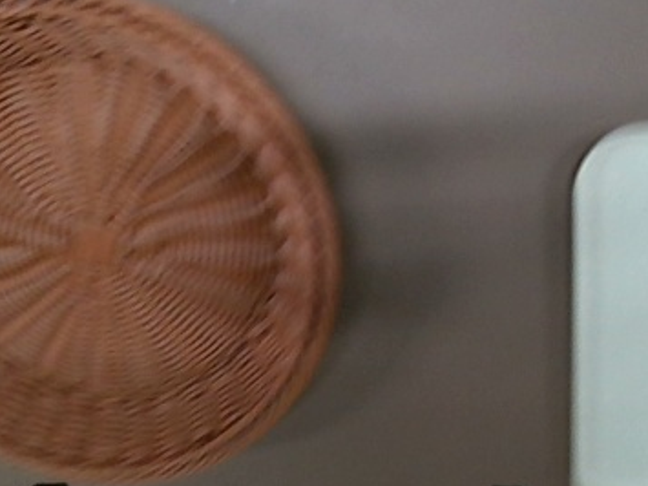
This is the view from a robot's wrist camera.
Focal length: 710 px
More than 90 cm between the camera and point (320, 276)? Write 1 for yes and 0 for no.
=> 0
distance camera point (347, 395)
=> 47.3 cm
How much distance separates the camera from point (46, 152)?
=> 42.4 cm
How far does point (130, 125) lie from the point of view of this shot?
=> 41.4 cm
